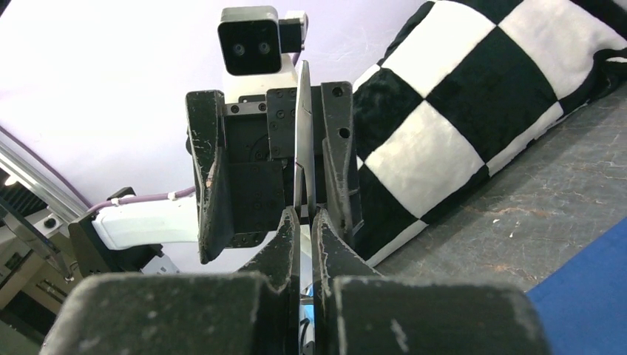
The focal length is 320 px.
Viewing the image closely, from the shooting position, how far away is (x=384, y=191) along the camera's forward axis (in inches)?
21.51

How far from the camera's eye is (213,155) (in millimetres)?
192

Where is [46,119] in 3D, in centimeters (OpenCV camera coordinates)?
(-61.1, -13.7, 73.0)

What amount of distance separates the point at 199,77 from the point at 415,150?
19.27 inches

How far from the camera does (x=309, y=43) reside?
0.689 metres

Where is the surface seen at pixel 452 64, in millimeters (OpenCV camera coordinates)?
(221, -180, 501)

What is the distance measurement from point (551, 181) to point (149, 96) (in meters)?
0.786

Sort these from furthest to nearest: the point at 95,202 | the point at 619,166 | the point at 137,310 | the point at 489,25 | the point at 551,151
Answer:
the point at 95,202, the point at 551,151, the point at 489,25, the point at 619,166, the point at 137,310

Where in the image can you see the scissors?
[303,117]

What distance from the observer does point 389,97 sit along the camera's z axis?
0.535m

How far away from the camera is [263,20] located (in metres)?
0.214

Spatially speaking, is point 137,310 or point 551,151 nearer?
point 137,310

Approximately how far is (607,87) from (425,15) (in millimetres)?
315

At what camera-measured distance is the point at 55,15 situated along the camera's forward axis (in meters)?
0.660

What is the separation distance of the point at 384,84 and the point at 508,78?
18.8 cm

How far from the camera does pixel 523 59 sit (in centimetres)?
48.2

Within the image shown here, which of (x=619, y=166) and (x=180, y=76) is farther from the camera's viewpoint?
(x=180, y=76)

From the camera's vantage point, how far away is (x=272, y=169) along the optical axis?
8.89 inches
